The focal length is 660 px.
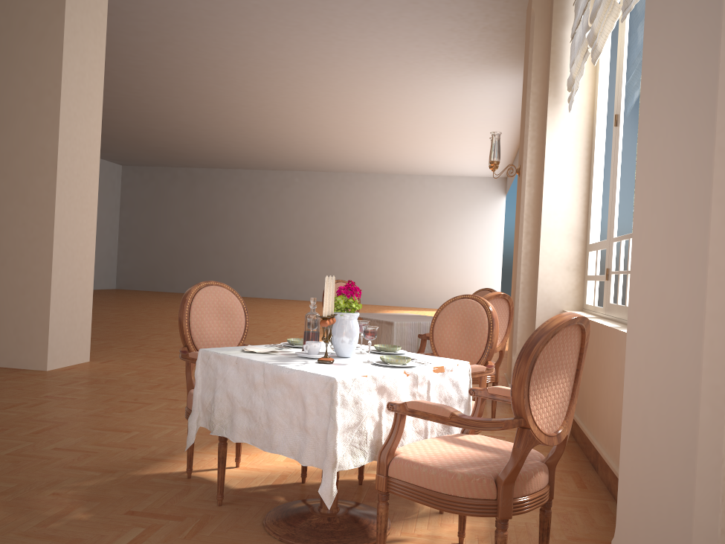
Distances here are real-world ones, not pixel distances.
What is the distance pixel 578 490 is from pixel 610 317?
1.28 metres

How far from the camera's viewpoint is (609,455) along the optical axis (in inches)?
129

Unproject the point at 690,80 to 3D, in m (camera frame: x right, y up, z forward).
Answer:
(0.62, 0.36, 1.25)

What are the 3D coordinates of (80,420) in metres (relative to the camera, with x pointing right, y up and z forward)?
(-1.75, -0.92, 4.11)

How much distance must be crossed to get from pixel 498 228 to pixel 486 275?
4.77 feet

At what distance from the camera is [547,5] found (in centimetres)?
534

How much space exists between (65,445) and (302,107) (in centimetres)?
967

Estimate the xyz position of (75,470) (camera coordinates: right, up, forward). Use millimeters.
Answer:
(-1364, -943, 3136)

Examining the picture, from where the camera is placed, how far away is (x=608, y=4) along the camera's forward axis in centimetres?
364

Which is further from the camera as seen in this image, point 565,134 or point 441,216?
point 441,216

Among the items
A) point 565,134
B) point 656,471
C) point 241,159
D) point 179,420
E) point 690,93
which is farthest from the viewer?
point 241,159

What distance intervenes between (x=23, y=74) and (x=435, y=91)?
21.6 feet

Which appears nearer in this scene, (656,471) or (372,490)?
(656,471)

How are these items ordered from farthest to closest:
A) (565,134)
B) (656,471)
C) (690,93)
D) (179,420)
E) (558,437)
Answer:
(565,134) > (179,420) > (558,437) > (656,471) > (690,93)

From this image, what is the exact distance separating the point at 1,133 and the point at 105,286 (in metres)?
15.9

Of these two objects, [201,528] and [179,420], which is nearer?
[201,528]

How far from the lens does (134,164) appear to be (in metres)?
21.1

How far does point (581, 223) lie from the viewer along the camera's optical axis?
16.8 ft

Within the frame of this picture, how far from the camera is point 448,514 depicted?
2.81 metres

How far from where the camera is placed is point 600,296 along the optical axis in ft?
14.8

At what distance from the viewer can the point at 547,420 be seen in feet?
6.61

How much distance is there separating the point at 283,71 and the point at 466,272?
10.9 m

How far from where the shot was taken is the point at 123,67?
10.4 m
